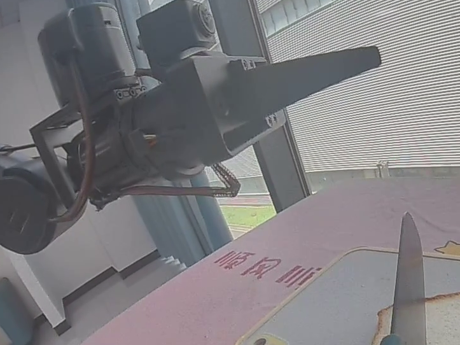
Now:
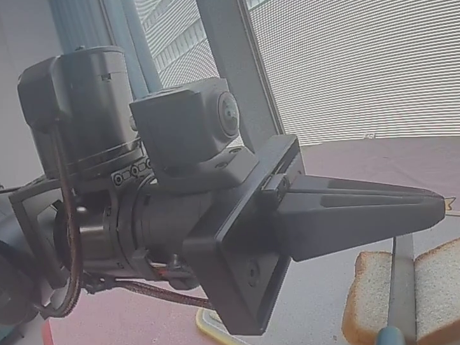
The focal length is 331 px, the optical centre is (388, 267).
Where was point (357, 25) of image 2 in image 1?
hidden
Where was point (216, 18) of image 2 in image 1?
[237, 52]
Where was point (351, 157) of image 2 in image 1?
[370, 197]
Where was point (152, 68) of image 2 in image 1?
hidden
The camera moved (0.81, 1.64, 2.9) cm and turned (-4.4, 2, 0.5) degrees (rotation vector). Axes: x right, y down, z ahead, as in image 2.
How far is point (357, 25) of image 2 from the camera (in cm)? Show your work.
In image 1: hidden, so can't triangulate
Estimated depth ≈ 89.4 cm
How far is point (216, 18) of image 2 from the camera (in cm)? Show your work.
In image 1: (237, 52)
Lens distortion: too large to triangulate
Estimated depth ≈ 98.7 cm
